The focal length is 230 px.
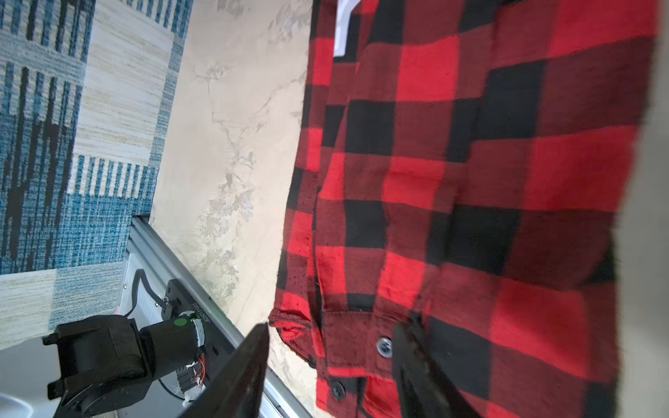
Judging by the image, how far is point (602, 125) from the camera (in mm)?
115

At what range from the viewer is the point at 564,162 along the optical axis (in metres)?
0.125

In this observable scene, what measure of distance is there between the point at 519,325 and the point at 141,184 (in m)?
0.641

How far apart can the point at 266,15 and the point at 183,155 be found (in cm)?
24.7

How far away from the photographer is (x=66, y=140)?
0.399m

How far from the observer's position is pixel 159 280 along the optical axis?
43.1 centimetres

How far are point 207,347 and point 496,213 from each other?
36.9 cm

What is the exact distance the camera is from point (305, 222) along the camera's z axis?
0.228 m

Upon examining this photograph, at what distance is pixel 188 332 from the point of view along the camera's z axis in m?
0.317

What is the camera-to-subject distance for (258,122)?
296 millimetres

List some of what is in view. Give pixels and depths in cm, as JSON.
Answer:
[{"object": "buttoned cuff", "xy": [358, 333], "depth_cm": 18.0}]

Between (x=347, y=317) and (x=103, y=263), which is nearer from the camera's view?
(x=347, y=317)

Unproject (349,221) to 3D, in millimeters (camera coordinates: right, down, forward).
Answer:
(15, 12, 193)

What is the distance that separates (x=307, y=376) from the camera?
239mm

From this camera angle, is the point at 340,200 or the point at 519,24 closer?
the point at 519,24

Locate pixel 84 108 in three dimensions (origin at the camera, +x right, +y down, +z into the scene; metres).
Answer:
(-0.422, -0.157, 0.402)

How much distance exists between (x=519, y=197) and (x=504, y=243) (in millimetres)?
27

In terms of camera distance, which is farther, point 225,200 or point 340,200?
point 225,200
